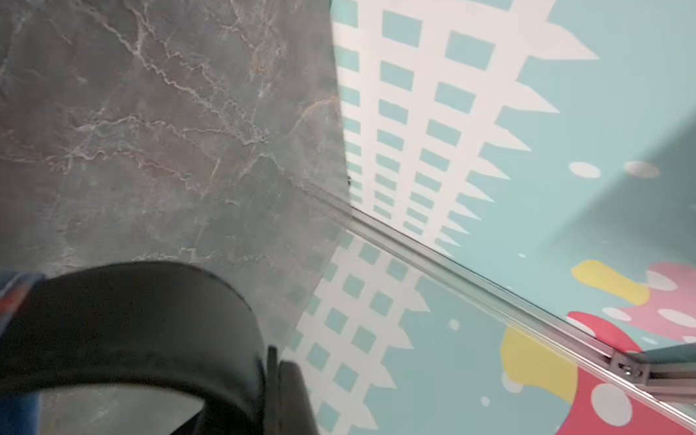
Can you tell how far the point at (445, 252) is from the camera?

approximately 0.735 metres

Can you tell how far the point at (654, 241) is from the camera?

approximately 0.431 metres

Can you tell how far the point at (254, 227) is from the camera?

approximately 0.344 metres

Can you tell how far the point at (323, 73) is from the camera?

approximately 0.336 metres

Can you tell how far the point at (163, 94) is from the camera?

approximately 0.164 metres

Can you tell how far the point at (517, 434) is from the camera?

approximately 0.719 metres

